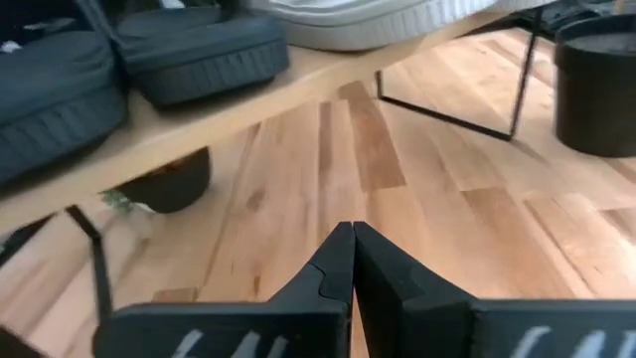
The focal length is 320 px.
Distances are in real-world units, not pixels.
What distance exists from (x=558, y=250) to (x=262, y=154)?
311 mm

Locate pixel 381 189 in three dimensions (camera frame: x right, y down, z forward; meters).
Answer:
(0.057, 0.009, 0.317)

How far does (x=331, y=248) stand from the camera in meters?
0.083

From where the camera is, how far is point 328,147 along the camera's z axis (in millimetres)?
393

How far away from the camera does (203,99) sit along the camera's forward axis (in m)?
0.160

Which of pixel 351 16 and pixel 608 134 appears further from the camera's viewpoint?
pixel 608 134

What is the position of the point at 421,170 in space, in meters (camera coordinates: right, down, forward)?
(0.101, -0.010, 0.329)

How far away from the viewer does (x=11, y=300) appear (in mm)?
278

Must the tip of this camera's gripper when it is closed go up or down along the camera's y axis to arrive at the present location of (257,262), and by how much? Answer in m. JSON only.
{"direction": "down", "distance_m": 0.049}

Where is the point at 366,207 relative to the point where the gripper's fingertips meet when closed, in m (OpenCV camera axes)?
(0.030, 0.006, 0.190)

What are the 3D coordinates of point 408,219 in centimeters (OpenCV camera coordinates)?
(7.5, 3.4, 27.9)

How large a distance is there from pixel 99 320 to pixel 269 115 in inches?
8.63

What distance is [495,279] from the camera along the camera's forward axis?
0.221 metres

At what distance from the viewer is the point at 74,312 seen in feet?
0.844

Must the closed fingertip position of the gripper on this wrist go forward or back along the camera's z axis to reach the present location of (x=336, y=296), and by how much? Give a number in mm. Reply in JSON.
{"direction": "back", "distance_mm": 50}

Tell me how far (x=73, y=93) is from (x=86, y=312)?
21.9cm

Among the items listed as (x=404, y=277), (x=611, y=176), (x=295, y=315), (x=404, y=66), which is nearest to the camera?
(x=295, y=315)

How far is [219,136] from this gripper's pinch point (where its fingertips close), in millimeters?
84

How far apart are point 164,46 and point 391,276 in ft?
0.441

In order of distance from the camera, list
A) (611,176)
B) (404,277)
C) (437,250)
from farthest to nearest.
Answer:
1. (611,176)
2. (437,250)
3. (404,277)

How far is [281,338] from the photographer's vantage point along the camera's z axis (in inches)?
1.40

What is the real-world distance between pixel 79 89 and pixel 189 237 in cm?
21.0

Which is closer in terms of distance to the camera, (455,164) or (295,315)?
(295,315)

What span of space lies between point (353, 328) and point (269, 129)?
0.311m

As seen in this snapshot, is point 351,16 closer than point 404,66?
Yes

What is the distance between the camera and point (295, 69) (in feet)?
0.587

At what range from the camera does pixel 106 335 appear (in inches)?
1.41
